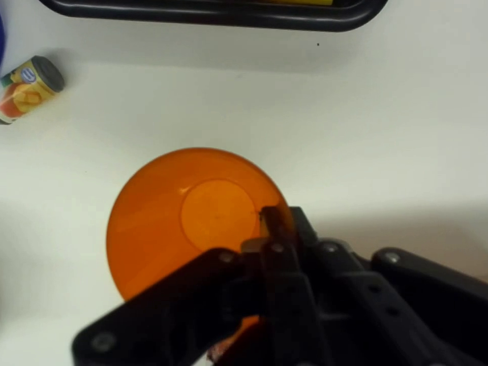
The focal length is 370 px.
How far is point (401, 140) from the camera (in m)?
0.279
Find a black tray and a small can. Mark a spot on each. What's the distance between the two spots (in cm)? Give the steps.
Black tray: at (342, 17), depth ≈ 23.7 cm
Small can: at (30, 85), depth ≈ 25.0 cm
Difference in the image plane ≈ 20.9 cm
Depth difference = 25.0 - 23.7 = 1.3 cm
Distance = √(difference in the image plane² + depth difference²) = √(20.9² + 1.3²) = 20.9 cm
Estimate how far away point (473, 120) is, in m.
0.276
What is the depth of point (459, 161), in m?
0.282
